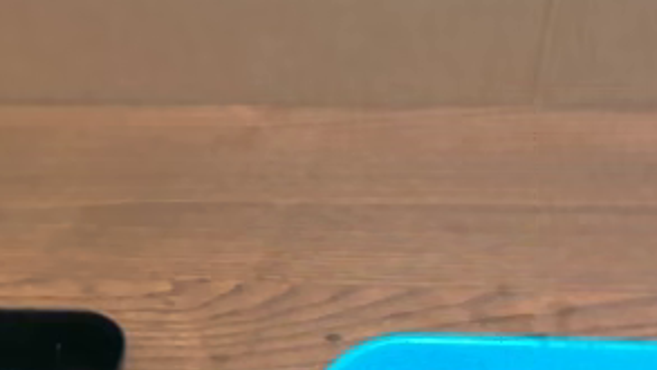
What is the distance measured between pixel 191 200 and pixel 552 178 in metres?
0.244

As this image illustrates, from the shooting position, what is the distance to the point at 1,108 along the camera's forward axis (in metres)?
0.603

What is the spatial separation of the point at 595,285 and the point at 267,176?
0.218 m

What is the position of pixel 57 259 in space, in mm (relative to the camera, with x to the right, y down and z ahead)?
(-159, 43, 412)

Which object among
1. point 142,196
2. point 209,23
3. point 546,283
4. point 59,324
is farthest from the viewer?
point 209,23

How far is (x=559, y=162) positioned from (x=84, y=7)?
0.384 meters

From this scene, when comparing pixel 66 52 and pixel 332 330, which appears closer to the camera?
pixel 332 330

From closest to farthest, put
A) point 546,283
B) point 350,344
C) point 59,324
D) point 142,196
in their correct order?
1. point 59,324
2. point 350,344
3. point 546,283
4. point 142,196

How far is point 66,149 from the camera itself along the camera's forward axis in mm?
536

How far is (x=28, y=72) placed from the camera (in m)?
0.602

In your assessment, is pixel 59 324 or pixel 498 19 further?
pixel 498 19

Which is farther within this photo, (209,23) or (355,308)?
(209,23)

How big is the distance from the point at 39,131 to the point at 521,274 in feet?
1.247

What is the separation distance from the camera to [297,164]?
520mm

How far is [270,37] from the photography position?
0.590 metres

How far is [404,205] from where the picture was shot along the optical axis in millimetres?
476

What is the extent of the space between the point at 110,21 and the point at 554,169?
14.18 inches

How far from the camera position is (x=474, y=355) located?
33.4 cm

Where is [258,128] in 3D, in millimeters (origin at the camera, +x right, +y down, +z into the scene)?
(-56, -44, 573)

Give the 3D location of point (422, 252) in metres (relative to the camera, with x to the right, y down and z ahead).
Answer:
(0.053, 0.039, 0.430)

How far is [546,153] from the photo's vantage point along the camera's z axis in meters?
0.545

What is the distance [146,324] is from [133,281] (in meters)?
0.038

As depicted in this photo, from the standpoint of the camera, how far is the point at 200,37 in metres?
0.589
